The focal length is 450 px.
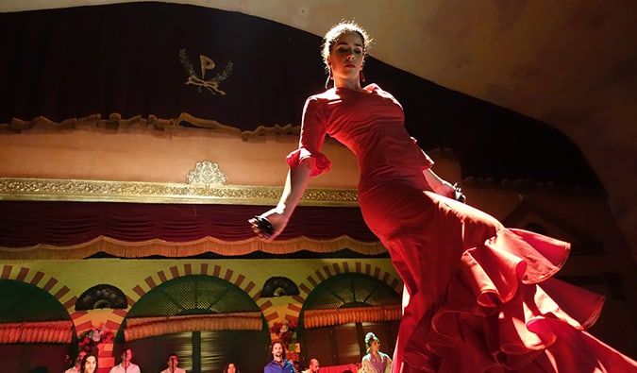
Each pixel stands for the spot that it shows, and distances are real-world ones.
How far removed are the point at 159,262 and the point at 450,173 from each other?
320 centimetres

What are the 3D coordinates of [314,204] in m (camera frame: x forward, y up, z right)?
(4.32, -0.17, -0.04)

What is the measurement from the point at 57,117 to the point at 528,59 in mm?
4303

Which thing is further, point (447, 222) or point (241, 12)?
point (241, 12)

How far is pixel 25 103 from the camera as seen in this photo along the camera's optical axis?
3.59 meters

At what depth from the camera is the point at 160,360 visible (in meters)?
4.23

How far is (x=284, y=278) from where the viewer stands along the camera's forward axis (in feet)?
16.0

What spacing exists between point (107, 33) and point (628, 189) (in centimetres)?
561

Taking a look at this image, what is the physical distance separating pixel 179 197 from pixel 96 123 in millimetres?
1045

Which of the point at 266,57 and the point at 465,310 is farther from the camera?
the point at 266,57

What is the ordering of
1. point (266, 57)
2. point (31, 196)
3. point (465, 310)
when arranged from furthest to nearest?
point (266, 57) → point (31, 196) → point (465, 310)

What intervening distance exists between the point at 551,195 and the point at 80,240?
186 inches

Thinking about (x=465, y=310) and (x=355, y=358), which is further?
(x=355, y=358)

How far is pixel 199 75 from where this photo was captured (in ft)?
13.8

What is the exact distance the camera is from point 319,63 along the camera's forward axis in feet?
15.1

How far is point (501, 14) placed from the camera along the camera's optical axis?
4051mm

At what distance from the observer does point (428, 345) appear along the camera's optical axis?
938 millimetres

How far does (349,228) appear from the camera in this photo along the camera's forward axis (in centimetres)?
424

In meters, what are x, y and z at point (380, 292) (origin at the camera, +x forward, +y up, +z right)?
(5.01, -1.19, 0.70)

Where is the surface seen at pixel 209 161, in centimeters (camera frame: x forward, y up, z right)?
(423, 24, -103)

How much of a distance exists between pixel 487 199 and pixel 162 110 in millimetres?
3333

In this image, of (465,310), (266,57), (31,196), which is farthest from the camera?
(266,57)

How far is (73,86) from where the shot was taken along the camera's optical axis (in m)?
3.78
